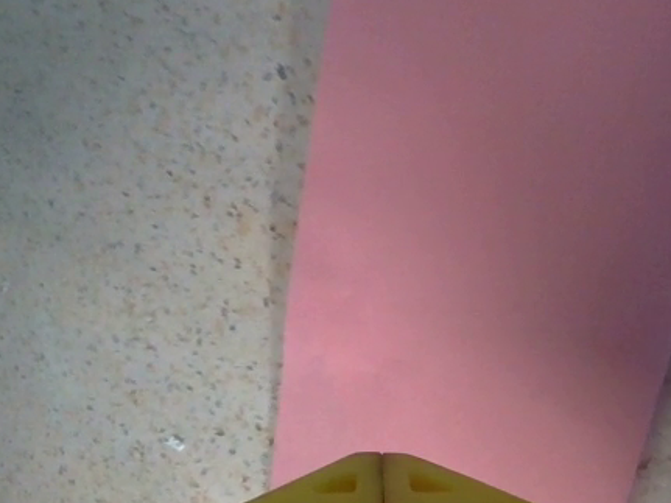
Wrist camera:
the point at (565, 170) depth from viewpoint (centimetres): 13
sensor-to-point at (466, 59) distance (centimetres): 14
depth of the point at (586, 435) (centimetres): 13
